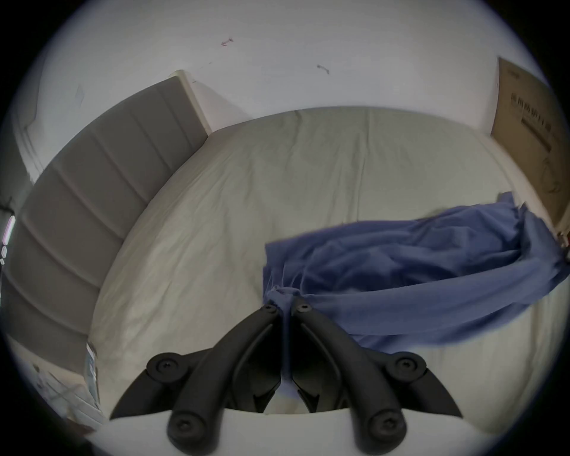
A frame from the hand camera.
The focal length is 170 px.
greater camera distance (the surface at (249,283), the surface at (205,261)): the surface at (205,261)
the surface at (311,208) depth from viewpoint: 9.6 in
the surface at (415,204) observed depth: 8.2 in
